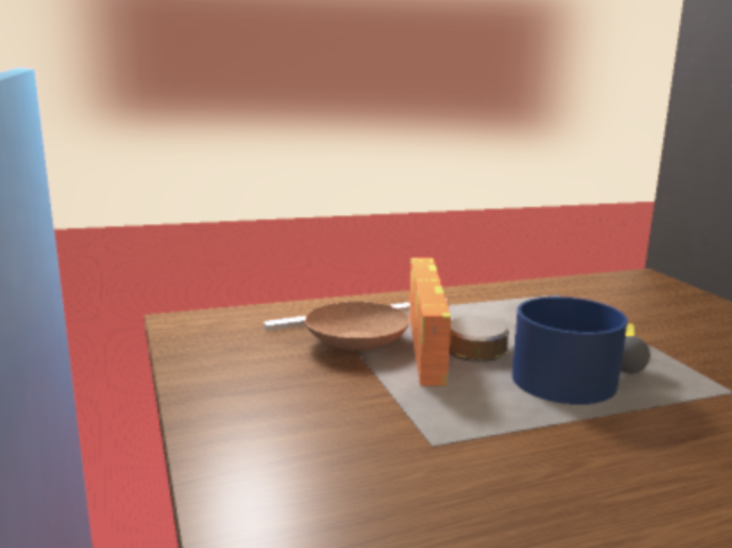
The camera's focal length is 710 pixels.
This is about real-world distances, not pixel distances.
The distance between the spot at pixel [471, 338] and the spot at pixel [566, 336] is 15.5 cm.
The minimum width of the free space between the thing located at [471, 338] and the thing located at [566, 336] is 2.8 cm.
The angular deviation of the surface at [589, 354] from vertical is 0 degrees.
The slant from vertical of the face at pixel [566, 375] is 1 degree.
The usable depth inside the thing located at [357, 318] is 3.2 cm.
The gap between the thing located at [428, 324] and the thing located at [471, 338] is 0.7 cm.
